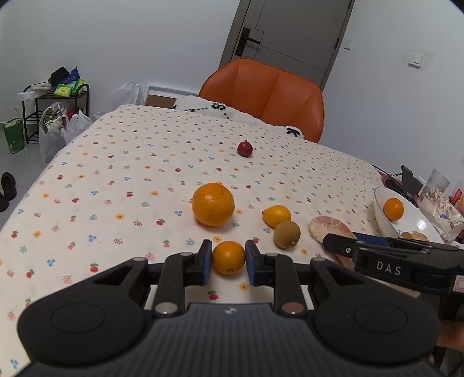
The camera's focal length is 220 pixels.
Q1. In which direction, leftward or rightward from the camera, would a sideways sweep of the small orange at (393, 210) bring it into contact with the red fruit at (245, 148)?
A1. leftward

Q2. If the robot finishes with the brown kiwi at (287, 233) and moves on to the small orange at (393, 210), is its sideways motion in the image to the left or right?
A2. right

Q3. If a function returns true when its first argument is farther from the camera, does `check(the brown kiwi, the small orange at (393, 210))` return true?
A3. no

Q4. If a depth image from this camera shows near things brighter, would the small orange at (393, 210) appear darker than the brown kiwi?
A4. yes

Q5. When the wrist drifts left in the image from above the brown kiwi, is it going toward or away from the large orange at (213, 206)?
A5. toward

